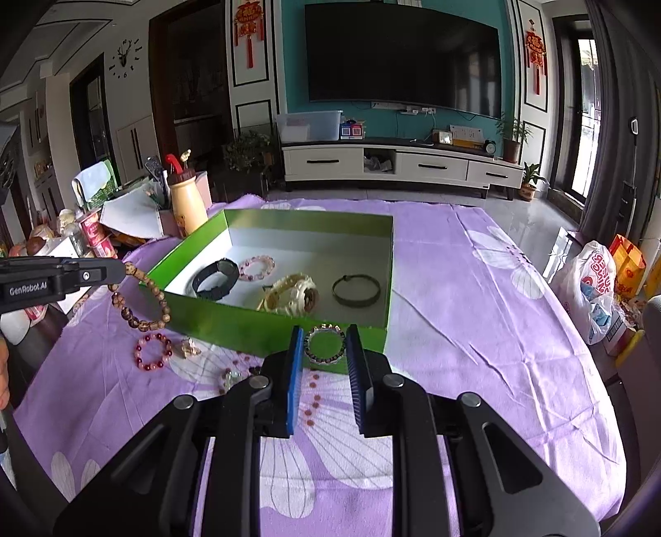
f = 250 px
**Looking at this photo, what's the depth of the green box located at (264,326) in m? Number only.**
0.210

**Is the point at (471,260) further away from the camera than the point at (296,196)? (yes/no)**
no

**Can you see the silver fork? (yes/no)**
no

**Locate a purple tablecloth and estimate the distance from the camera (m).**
(474,330), 0.256 meters

